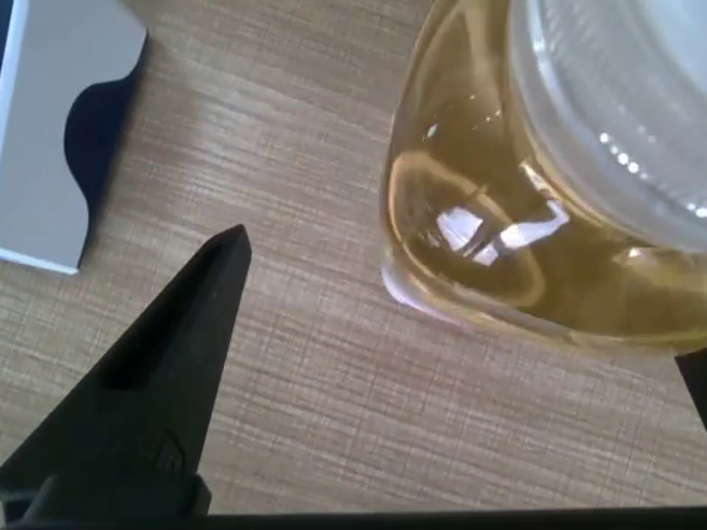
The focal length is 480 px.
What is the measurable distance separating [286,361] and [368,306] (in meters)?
0.040

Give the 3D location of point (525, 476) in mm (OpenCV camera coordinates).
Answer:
(71, 87, 192)

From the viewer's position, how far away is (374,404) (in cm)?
19.7

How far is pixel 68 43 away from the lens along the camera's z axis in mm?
168

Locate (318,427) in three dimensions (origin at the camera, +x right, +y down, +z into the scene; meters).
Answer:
(-0.013, 0.066, 0.197)

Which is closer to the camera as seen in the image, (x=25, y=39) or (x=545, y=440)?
(x=25, y=39)

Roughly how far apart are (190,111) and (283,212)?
59 mm

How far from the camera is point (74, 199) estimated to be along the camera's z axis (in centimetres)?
18.7

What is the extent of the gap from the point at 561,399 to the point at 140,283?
0.592ft

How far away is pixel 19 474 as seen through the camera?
6.7 cm

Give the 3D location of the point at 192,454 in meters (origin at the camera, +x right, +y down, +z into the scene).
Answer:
(-0.029, 0.034, 0.090)

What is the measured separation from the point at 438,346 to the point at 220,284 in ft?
0.384

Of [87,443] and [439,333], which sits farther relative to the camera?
[439,333]

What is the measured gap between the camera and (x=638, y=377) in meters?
0.194

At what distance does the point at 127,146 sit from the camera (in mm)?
211

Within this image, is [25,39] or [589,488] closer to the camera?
[25,39]

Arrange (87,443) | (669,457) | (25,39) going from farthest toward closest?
(669,457), (25,39), (87,443)

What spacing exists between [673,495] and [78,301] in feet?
0.848

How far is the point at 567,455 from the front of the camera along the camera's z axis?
0.193m

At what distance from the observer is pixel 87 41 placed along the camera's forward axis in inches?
6.94

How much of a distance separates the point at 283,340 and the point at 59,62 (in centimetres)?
12.3

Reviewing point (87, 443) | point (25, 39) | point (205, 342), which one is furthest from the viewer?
point (25, 39)

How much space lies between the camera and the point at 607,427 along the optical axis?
19.3 cm
